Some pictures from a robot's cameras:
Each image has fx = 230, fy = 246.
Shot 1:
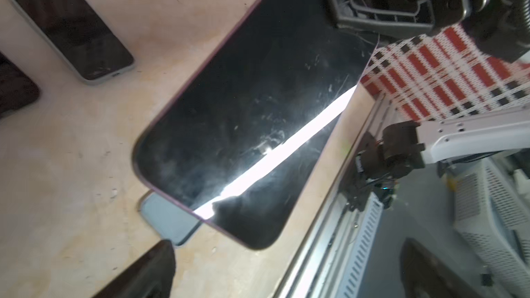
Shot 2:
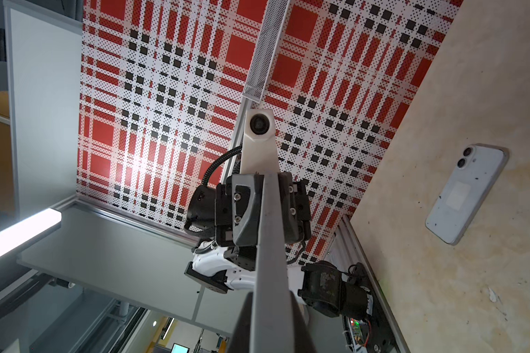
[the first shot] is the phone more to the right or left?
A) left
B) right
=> A
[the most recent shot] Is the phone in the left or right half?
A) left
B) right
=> B
